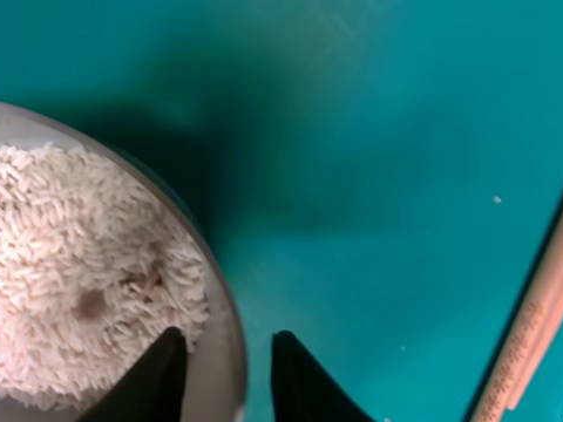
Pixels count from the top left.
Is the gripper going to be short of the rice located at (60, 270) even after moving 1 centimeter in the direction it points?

Yes.

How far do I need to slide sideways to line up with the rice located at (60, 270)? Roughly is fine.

Left by 5 centimeters.

